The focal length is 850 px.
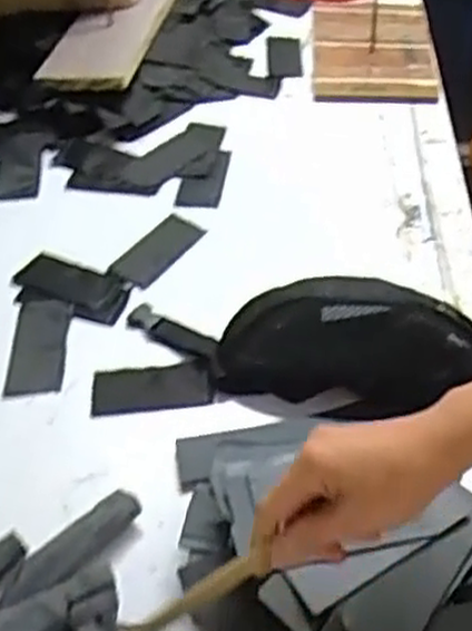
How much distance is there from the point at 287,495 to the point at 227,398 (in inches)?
12.81

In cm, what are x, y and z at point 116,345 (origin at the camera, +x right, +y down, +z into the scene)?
(-12.3, 2.9, 90.0)

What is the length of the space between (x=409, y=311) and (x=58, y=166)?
0.508 meters

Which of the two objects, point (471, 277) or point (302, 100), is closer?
point (471, 277)

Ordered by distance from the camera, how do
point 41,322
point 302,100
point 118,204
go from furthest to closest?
point 302,100 → point 118,204 → point 41,322

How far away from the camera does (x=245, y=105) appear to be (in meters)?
1.198

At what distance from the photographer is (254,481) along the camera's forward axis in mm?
695

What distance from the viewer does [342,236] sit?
3.276 ft

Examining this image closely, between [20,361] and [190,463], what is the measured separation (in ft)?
0.674

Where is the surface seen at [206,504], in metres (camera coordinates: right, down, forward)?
(-0.023, 0.156, 0.729)

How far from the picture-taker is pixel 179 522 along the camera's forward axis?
2.536ft

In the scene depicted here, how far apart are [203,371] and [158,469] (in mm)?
112

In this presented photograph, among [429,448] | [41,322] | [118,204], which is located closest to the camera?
[429,448]

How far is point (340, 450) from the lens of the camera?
507 millimetres

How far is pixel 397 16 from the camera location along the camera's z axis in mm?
1387

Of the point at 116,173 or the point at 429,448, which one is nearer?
the point at 429,448

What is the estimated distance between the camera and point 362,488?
0.503m

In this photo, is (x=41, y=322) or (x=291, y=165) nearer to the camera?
(x=41, y=322)

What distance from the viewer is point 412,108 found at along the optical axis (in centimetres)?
119.1

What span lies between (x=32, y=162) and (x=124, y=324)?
1.053 feet

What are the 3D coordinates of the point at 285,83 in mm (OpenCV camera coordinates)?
(74, -352, 1257)

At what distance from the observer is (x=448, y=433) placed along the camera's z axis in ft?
1.606

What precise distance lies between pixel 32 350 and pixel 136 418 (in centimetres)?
13.7
